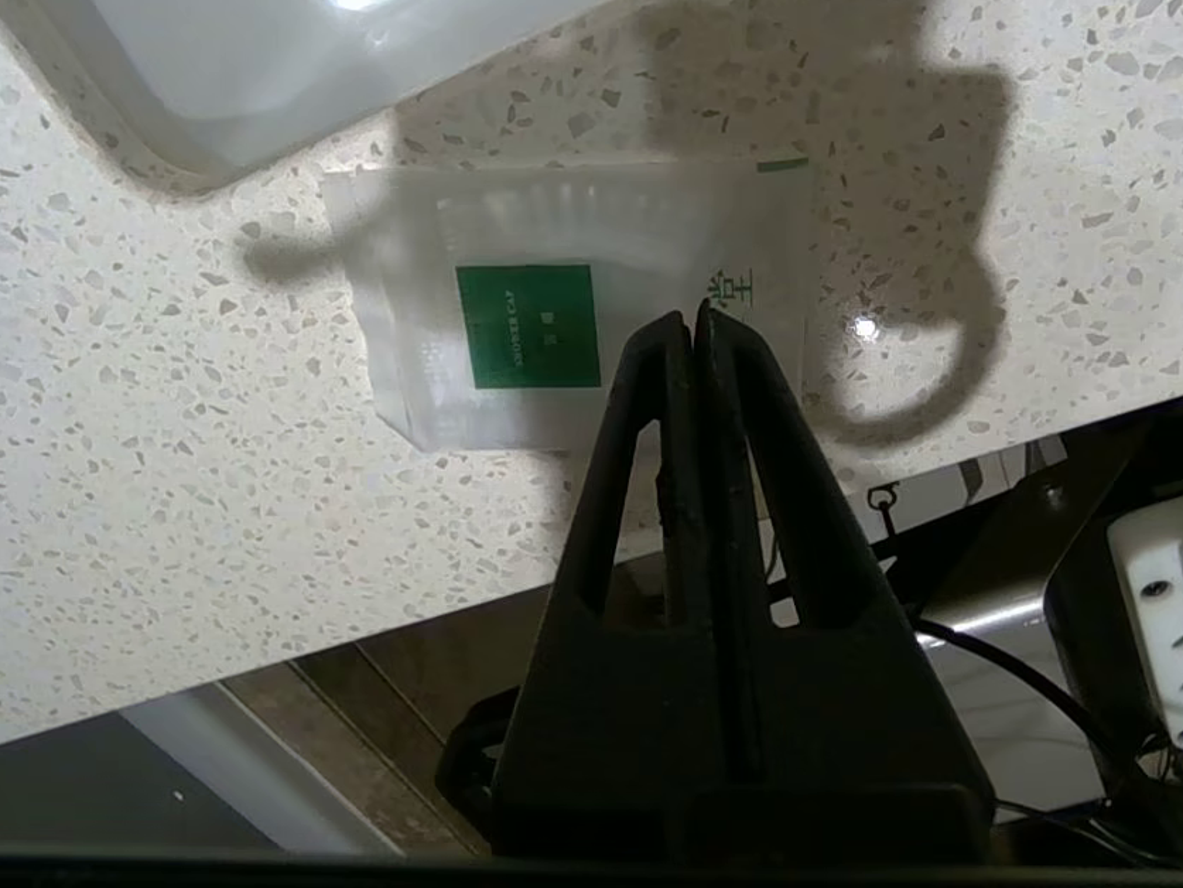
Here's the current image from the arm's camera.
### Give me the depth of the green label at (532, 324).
19.5 centimetres

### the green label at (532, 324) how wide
2.8 centimetres

